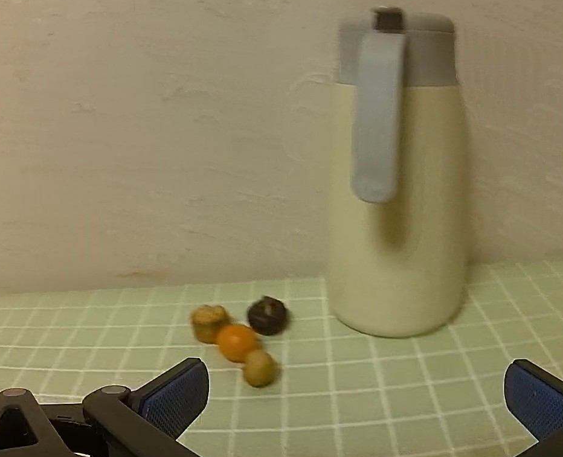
Prompt: what's the real distance the spot at pixel <524, 118> to the textured wall @ <117, 79>
In centimeters, please. Round it.
Response: Just about 43 centimetres.

Prompt: Could you tell me how far apart the cream flask @ <398, 224> and the spot at pixel <225, 73> really are? In centimeters, please. Round it.
Response: 23 centimetres or so.

Prompt: Which of these two is further from the camera: the cream flask @ <398, 224>, the textured wall @ <117, 79>?
Response: The textured wall is the farther one.

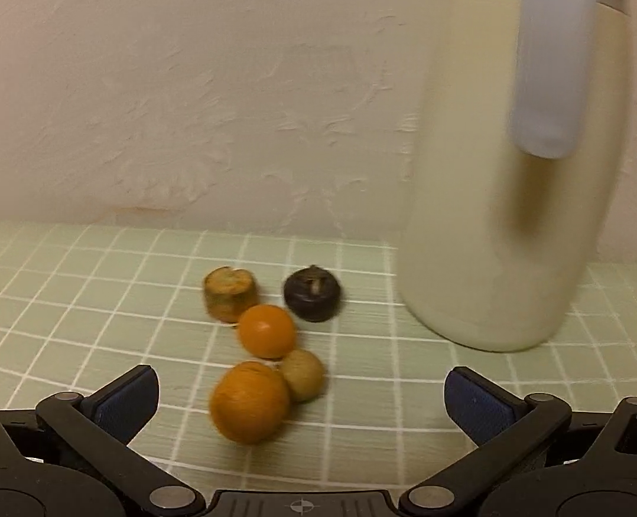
Prompt: what's the real distance the grey handle @ <553, 72> to the small green-brown fruit @ <302, 374>
In centimeters, please. Round it.
Response: Just about 18 centimetres.

Prompt: Could you tell me how far apart the spot at pixel <301, 409> and the dark mangosteen @ <313, 294> really are? In centimeters, please. Round it.
Response: 8 centimetres or so.

Prompt: Which of these two is further from the camera: the small green-brown fruit @ <302, 374>, the dark mangosteen @ <313, 294>?
Response: The dark mangosteen is the farther one.

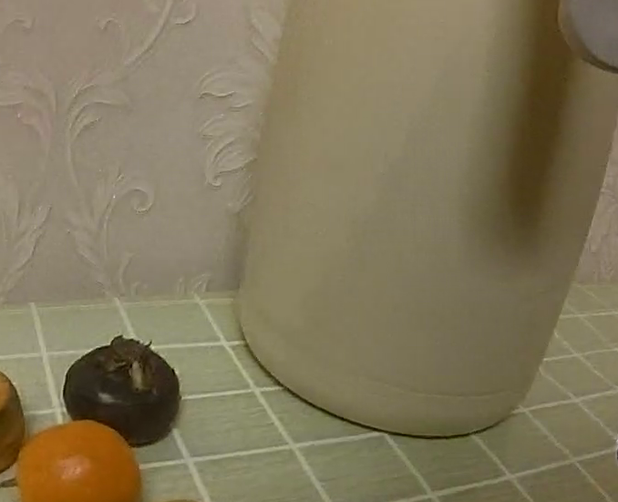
Prompt: what's the real distance the orange fruit @ <76, 476> to the dark round fruit @ <120, 394>
In centimeters, please. Round it.
Response: Just about 4 centimetres.

Prompt: Could you tell me how far apart the spot at pixel <569, 494> and the spot at pixel <532, 261> really are? In centimeters, please. Round it.
Response: 9 centimetres or so.

Prompt: Which of these two is further from the camera: the orange fruit @ <76, 476>, the cream jug @ <436, 128>?
Response: The cream jug is the farther one.

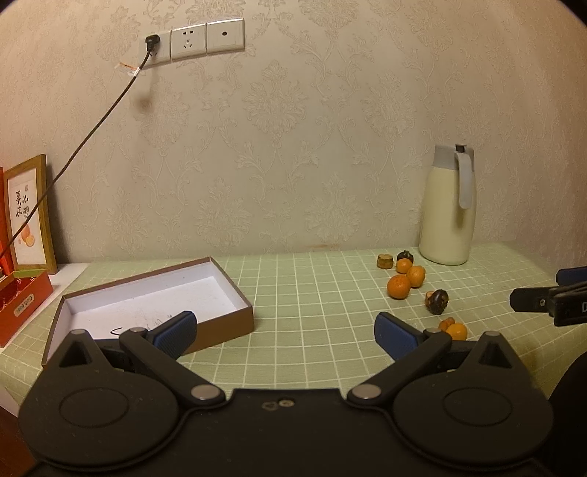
Prompt: what's the real distance the oranges @ <399, 286> to the open brown box @ <154, 294>
In centimeters, please. Round it.
Response: Just about 45 centimetres.

Prompt: Could you tell me how far apart the spot at pixel <430, 100> and the spot at pixel <170, 62> really are? In centimeters, please. Round it.
Response: 63 centimetres or so.

Prompt: Which of these two is further from the camera: the spot at pixel <430, 100>, the oranges @ <399, 286>?
Response: The spot at pixel <430, 100> is the farther one.

